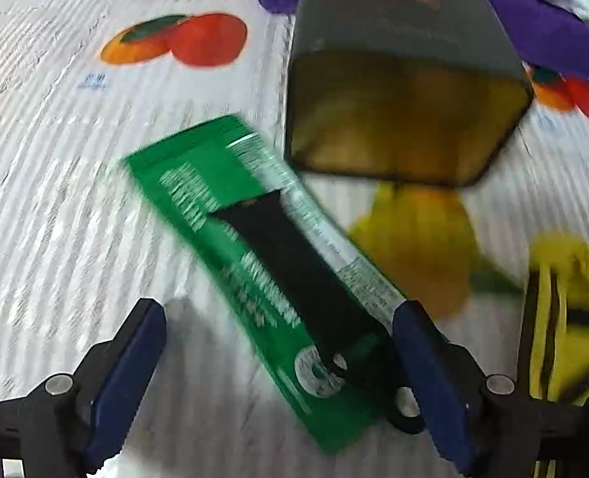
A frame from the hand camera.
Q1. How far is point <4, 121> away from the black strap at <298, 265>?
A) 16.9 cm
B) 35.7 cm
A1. A

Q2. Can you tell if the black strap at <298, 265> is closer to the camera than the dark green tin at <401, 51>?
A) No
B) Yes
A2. A

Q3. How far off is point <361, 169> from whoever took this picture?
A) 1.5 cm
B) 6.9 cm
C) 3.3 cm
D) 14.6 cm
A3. D

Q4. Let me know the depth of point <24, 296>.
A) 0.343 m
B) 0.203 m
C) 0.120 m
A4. C

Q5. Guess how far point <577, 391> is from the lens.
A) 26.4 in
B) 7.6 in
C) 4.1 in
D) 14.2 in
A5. C

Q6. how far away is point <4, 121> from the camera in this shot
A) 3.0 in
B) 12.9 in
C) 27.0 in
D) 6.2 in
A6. D

